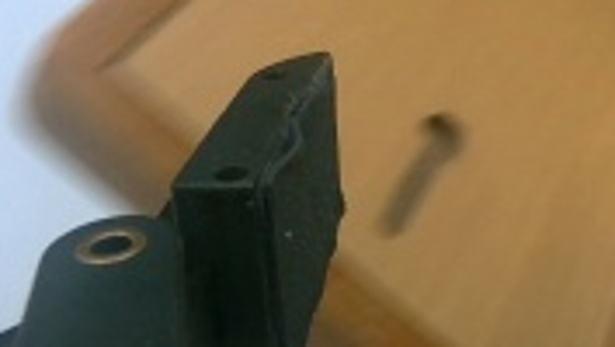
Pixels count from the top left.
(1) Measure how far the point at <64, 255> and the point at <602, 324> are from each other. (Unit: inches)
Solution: About 4.7 inches.
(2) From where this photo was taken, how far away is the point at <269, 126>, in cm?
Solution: About 9.1 centimetres.
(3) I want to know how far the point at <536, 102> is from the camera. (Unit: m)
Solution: About 0.175 metres.
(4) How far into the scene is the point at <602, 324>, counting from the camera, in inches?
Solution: About 6.2 inches.
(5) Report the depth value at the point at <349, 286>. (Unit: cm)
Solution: About 13.7 centimetres.
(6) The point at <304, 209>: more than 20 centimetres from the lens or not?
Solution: No.
